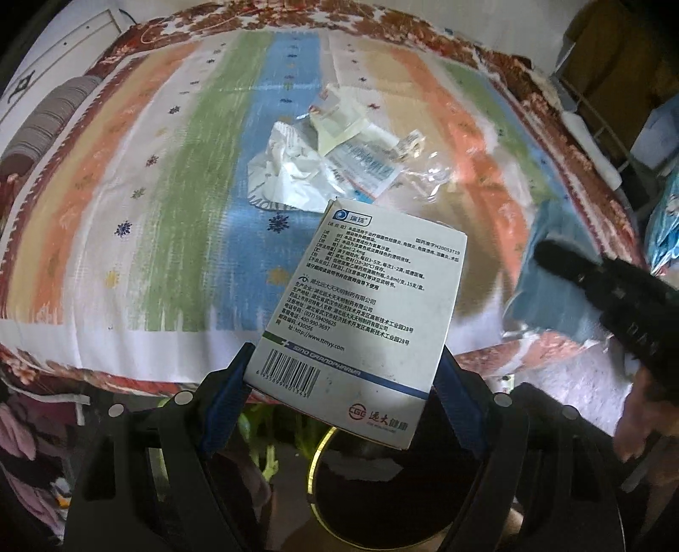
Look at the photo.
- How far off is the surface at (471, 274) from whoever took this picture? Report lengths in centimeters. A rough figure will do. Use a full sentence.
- The surface at (471, 274) sits 27 centimetres from the camera.
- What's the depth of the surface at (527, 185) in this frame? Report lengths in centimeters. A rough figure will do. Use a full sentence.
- Looking through the camera, the surface at (527, 185) is about 39 centimetres away.
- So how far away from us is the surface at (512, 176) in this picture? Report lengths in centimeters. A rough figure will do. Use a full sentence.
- From the lens, the surface at (512, 176) is about 39 centimetres away.
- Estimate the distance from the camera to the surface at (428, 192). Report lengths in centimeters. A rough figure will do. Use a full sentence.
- As far as I can tell, the surface at (428, 192) is 31 centimetres from the camera.
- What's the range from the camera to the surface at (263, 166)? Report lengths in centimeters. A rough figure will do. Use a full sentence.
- Relative to the camera, the surface at (263, 166) sits at a depth of 26 centimetres.
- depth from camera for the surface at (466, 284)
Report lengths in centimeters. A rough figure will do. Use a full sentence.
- From the lens, the surface at (466, 284) is about 27 centimetres away.
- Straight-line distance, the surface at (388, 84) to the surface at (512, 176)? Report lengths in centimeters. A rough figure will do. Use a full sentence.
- The estimated distance from the surface at (512, 176) to the surface at (388, 84) is 30 centimetres.
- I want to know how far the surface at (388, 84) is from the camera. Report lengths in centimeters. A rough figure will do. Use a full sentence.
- The depth of the surface at (388, 84) is 41 centimetres.
